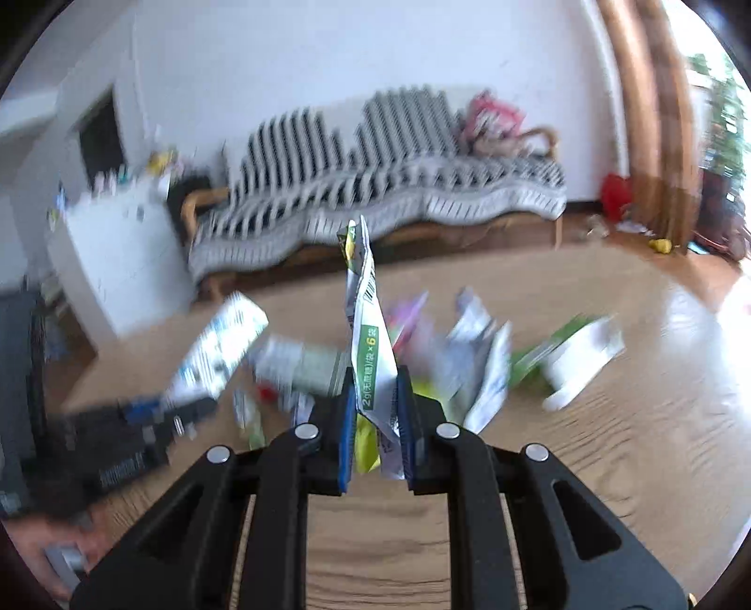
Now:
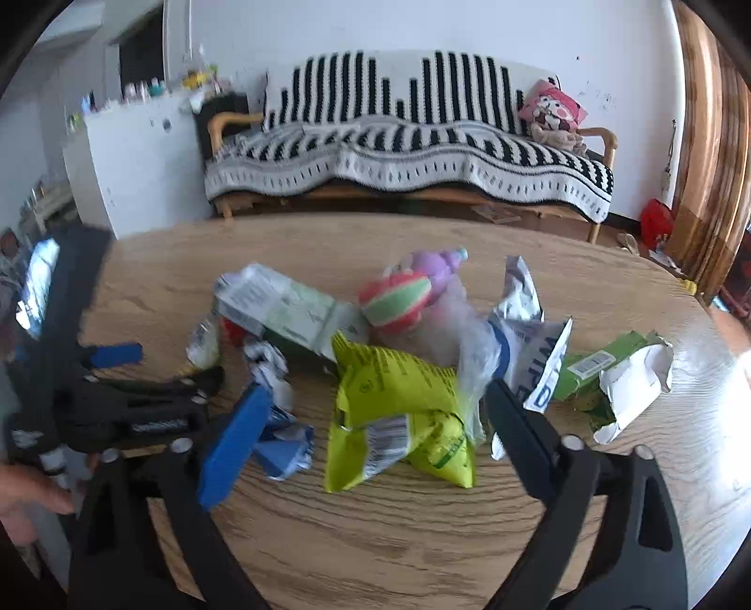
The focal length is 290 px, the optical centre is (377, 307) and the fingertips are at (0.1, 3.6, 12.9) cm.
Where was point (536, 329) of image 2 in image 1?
[480, 341]
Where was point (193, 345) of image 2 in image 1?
[237, 411]
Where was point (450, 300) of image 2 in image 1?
[419, 334]
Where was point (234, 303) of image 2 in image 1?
[268, 369]
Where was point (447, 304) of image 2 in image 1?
[417, 337]
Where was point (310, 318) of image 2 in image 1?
[323, 369]
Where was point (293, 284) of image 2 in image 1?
[305, 346]
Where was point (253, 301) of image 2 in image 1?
[281, 365]
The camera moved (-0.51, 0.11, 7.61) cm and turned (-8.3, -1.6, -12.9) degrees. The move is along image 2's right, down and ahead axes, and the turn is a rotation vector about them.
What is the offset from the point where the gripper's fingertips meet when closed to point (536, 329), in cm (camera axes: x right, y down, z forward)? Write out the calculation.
In image 1: (480, 341)
Lens distortion: too large to triangulate
Estimated depth ≈ 14.2 cm
Right of the camera ≈ 8.8 cm
Down from the camera ≈ 1.2 cm
From the fingertips = (right, down, depth) - fingertips = (8.8, 1.2, 14.2) - (0.1, 3.6, 12.9) = (8.7, -2.4, 1.3) cm
Between the fingers? no
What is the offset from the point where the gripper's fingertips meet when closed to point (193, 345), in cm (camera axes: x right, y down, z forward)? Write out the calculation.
In image 1: (237, 411)
Lens distortion: too large to triangulate
Estimated depth ≈ 18.5 cm
Right of the camera ≈ -13.9 cm
Down from the camera ≈ 2.9 cm
From the fingertips = (right, down, depth) - fingertips = (-13.9, 2.9, 18.5) - (0.1, 3.6, 12.9) = (-14.0, -0.7, 5.6) cm
Between the fingers? no
